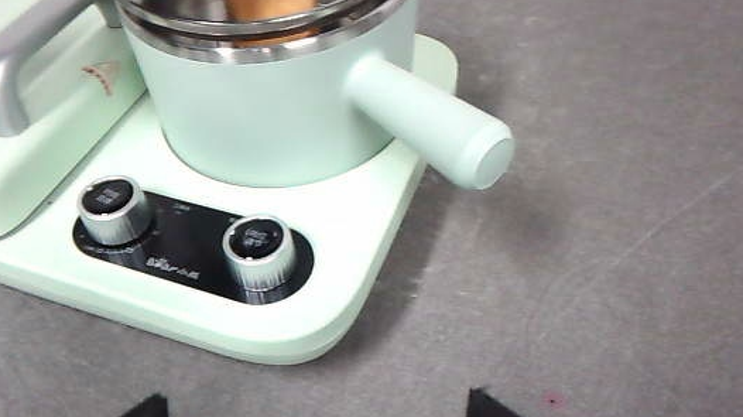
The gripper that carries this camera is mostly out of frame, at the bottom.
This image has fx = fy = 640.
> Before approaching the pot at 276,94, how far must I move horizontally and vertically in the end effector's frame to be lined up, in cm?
Left 1.8 centimetres; up 3.7 centimetres
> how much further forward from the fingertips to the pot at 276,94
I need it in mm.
206 millimetres
